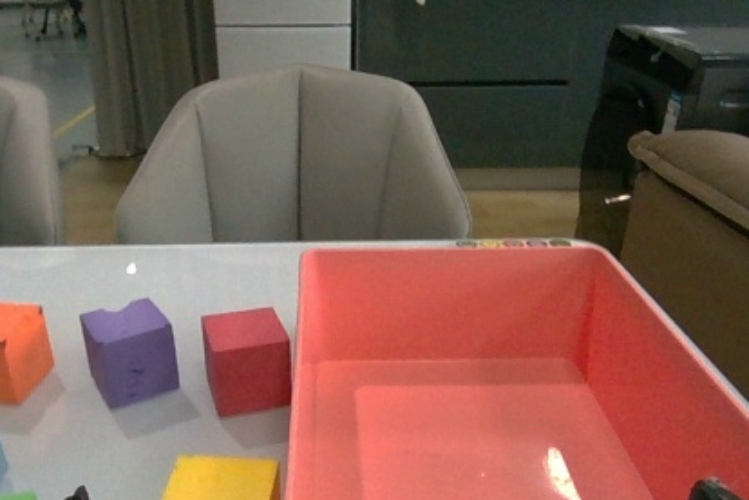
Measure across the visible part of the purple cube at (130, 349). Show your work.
Physical size ≈ 7.3 cm
Opposite edges: (121, 311), (143, 399)
Size in the image = √((143 − 121)² + (399 − 311)²) = 91 px
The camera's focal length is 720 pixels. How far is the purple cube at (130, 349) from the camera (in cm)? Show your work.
Depth = focal length × physical size ÷ size in the image = 720 × 7.3 ÷ 91 = 57.8 cm
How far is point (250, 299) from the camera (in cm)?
74.8
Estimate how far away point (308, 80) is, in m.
1.029
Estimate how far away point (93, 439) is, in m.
0.551
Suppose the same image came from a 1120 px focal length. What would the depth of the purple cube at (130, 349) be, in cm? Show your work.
Depth = focal length × physical size ÷ size in the image = 1120 × 7.3 ÷ 91 = 89.8 cm
